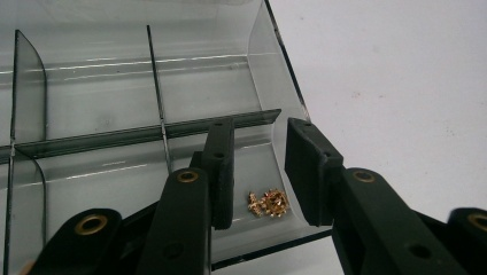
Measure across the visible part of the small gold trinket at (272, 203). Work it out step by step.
Actual span ~ 2.2 cm
Endpoints: (248, 203), (287, 203)
Span in pixels = 287 - 248 = 39 px
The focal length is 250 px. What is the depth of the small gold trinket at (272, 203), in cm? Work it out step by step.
Depth = focal length * actual span / span in pixels = 250 * 2.2 / 39 = 14.1 cm
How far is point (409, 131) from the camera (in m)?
0.174
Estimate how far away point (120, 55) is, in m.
0.146
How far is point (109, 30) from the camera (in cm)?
13.8
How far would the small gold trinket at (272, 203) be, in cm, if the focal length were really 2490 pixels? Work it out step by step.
Depth = focal length * actual span / span in pixels = 2490 * 2.2 / 39 = 140.5 cm
